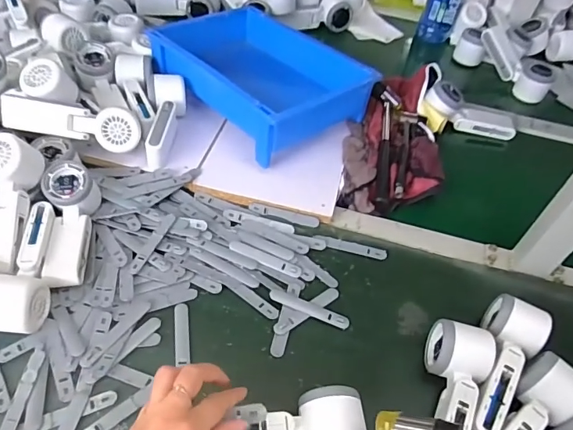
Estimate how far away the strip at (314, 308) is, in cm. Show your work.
Endpoints: (269, 293), (349, 323)
Real size: about 9.8 cm
Apparent size = sqrt((349 - 269)^2 + (323 - 293)^2) = 85 px
Focal length: about 440 px
Depth = focal length * real size / apparent size = 440 * 9.8 / 85 = 50.7 cm
